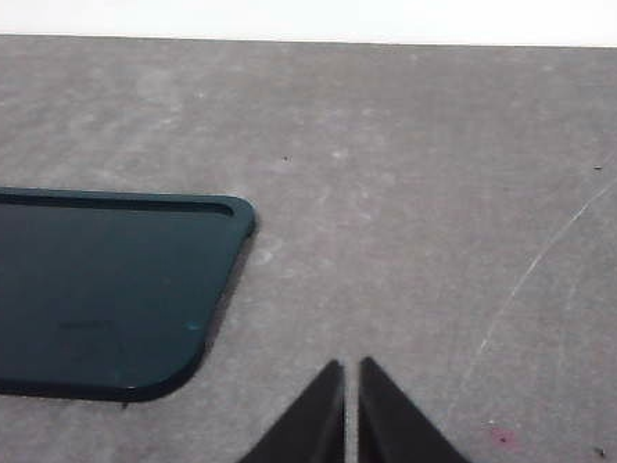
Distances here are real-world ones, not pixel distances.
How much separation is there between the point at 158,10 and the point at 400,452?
0.701m

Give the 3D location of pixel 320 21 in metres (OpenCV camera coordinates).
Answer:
(0.014, -0.230, 0.684)

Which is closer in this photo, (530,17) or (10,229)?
(10,229)

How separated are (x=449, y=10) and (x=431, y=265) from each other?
1.345ft

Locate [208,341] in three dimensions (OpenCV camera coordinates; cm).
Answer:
(-4.7, 5.3, 30.2)

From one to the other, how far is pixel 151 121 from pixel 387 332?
1.021 ft

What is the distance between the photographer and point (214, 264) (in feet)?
1.143

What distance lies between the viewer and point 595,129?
48.5 centimetres

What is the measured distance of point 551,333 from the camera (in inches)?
11.63

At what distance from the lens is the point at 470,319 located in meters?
0.307

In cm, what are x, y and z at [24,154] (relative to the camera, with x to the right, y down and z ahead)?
(-21.0, -5.7, 48.1)

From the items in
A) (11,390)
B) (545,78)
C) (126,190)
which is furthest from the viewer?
(545,78)

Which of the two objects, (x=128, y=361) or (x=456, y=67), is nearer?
(x=128, y=361)

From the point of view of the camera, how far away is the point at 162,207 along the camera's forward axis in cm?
40.3

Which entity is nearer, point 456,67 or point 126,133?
point 126,133

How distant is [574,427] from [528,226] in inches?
5.97

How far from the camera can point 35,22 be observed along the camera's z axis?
73.6 centimetres

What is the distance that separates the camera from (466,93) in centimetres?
55.9

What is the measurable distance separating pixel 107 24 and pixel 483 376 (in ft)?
2.029

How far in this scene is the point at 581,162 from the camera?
441 millimetres

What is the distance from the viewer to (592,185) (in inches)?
16.26

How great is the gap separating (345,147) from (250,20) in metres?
0.294

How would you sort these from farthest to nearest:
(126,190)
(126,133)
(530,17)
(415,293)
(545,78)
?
(530,17) → (545,78) → (126,133) → (126,190) → (415,293)
